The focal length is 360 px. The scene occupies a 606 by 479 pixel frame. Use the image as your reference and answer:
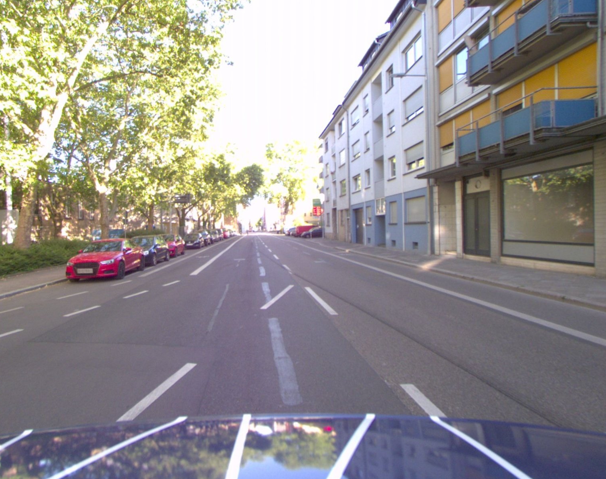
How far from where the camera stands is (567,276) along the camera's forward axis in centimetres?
1147

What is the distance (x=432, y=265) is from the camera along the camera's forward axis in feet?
50.8

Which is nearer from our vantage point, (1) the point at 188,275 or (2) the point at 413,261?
(1) the point at 188,275

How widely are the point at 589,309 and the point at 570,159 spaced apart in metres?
5.21

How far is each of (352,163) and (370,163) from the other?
4970mm

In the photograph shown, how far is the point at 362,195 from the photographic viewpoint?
29.9 m

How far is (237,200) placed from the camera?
7157 cm

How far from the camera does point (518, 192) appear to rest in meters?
14.1

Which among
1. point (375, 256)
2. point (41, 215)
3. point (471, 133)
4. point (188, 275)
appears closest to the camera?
point (188, 275)

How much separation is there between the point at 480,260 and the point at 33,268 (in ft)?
57.2

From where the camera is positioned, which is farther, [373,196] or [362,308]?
[373,196]

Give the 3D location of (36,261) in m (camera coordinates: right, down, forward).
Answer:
(-10.61, 0.88, 13.01)

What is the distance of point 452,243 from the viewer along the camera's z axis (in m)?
18.1

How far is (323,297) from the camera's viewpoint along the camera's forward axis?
896 centimetres

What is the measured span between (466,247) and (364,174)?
1409cm

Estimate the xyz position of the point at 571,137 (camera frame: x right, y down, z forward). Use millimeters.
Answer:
(6238, -2448, 9751)

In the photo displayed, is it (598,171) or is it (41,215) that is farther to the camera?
(41,215)

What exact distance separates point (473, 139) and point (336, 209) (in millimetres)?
28102

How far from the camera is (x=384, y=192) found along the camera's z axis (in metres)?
25.2

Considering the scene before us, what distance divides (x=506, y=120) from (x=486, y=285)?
4674 mm

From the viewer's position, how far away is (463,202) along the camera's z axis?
53.1ft

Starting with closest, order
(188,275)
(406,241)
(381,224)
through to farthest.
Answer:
(188,275) → (406,241) → (381,224)

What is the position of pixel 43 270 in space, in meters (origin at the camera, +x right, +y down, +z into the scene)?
(-10.71, 1.29, 13.55)
